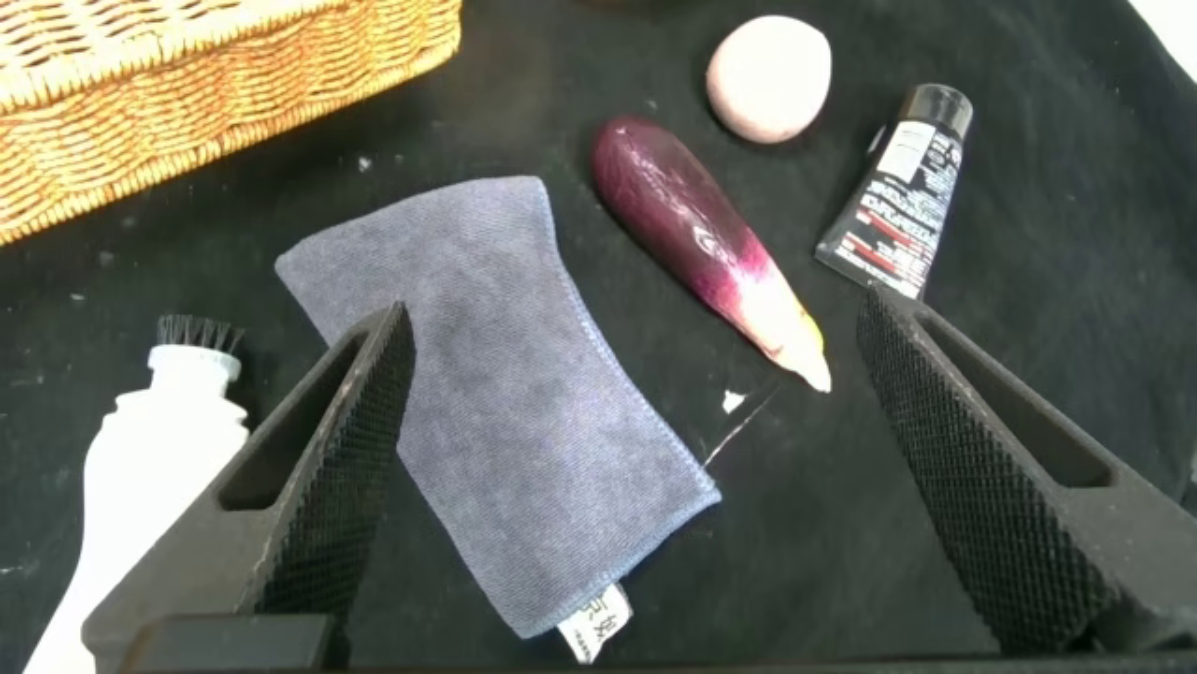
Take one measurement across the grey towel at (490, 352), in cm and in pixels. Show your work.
Real size: about 16.7 cm
Edges: (394, 204), (630, 568)
Size in pixels = sqrt((630 - 394)^2 + (568 - 204)^2) = 434 px
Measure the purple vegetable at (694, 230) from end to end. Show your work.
Real size: about 17.1 cm
Edges: (602, 128), (830, 381)
Size in pixels = sqrt((830 - 602)^2 + (381 - 128)^2) = 341 px
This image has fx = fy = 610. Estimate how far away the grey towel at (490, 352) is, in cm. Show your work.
Depth = focal length * real size / size in pixels = 610 * 16.7 / 434 = 23.5 cm
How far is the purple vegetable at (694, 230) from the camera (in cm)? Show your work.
Depth = focal length * real size / size in pixels = 610 * 17.1 / 341 = 30.6 cm
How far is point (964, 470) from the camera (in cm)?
8.9
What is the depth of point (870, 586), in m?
0.287
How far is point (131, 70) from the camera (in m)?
0.184
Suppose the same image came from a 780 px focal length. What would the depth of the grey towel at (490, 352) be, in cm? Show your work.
Depth = focal length * real size / size in pixels = 780 * 16.7 / 434 = 30.0 cm
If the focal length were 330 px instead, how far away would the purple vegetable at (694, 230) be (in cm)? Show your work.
Depth = focal length * real size / size in pixels = 330 * 17.1 / 341 = 16.5 cm
